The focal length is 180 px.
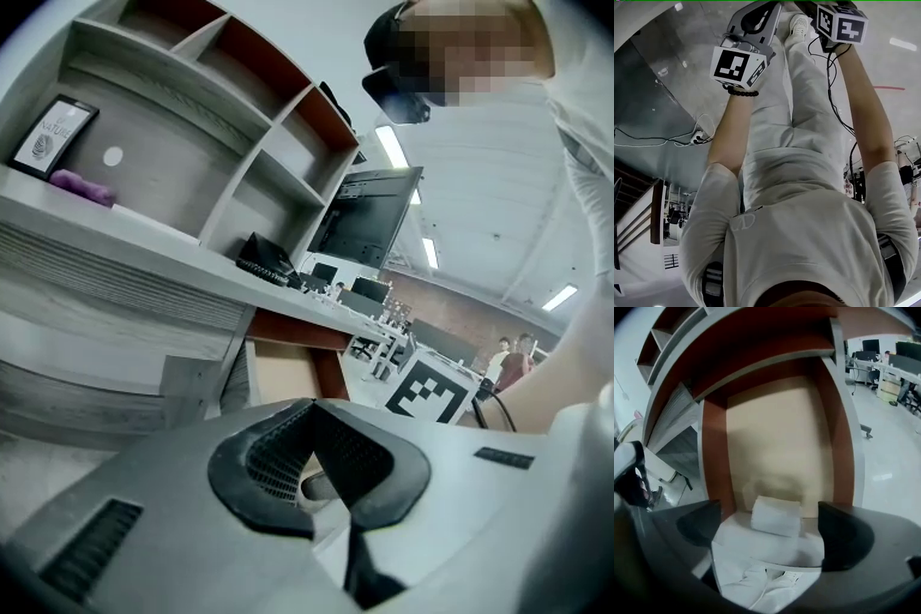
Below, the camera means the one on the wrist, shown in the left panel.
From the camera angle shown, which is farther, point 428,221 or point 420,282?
point 420,282

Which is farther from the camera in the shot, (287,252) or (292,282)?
(287,252)

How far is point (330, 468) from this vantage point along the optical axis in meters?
0.08

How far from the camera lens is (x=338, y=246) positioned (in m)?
1.06

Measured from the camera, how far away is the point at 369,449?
0.205 feet

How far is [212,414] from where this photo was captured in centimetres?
18.9

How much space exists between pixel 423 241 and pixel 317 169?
317.1 centimetres

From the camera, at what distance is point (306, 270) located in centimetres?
395.2

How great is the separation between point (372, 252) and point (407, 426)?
3.123 ft

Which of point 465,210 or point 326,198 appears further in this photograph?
point 465,210

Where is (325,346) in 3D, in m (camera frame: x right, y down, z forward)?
(0.030, 0.063, 0.285)

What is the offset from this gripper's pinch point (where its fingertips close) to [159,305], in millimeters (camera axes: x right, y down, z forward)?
(-126, -54, 8)

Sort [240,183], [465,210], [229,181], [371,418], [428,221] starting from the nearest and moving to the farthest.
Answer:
[371,418] < [229,181] < [240,183] < [465,210] < [428,221]

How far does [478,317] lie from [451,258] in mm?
1660

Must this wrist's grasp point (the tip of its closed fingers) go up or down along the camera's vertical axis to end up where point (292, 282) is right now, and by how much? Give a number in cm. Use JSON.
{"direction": "up", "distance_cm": 11.4}

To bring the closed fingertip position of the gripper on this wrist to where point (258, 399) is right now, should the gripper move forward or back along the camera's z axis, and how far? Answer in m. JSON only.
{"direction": "forward", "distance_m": 0.053}

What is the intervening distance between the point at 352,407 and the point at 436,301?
5.30 metres

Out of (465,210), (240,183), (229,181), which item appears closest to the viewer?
(229,181)

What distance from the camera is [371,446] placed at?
6.3cm

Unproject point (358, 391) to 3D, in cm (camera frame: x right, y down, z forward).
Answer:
(56.1, 94.0, 184.7)

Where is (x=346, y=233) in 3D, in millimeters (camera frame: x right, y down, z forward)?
(240, -457, 1051)

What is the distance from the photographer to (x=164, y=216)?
0.36 meters

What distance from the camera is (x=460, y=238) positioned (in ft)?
8.51

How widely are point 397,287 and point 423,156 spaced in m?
3.77

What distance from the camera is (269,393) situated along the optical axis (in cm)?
24.6

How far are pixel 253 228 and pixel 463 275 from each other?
5050 millimetres

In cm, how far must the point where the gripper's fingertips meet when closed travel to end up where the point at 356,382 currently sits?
224.7
